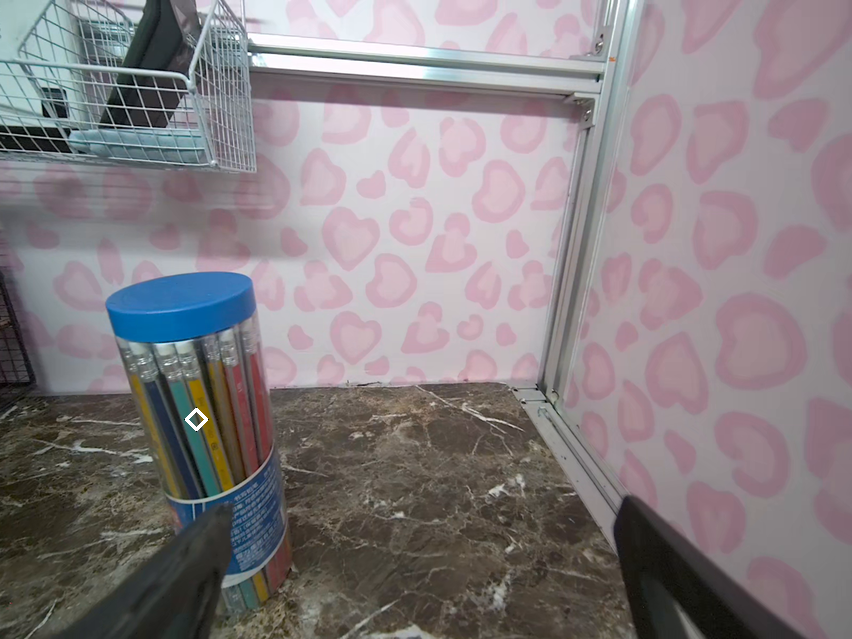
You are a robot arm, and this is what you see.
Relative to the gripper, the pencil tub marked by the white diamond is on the left.
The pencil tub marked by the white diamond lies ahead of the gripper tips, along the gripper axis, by 8.0cm.
